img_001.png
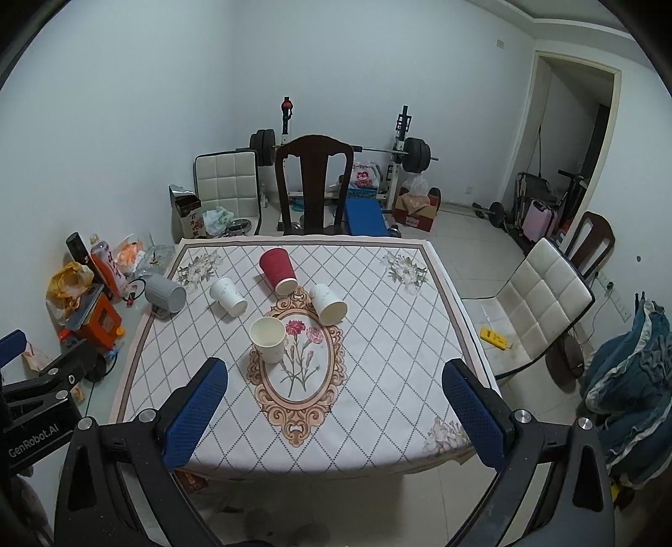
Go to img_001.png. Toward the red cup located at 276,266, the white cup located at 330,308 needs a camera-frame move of 0.14 metres left, 0.10 metres up and 0.07 metres forward.
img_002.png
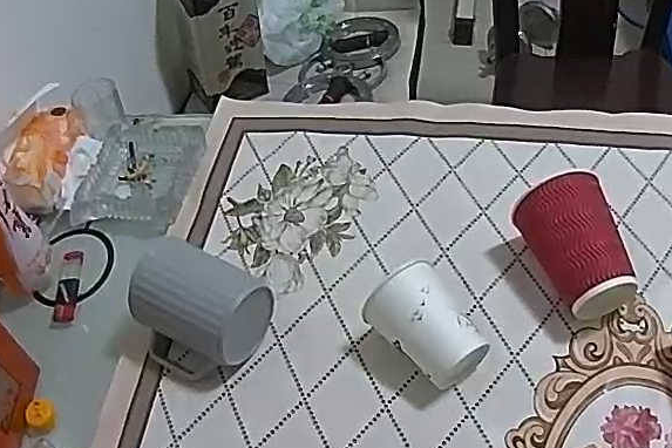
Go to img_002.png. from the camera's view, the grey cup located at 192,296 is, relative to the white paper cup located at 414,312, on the left.
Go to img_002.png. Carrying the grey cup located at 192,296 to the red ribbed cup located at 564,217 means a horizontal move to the right in the frame.
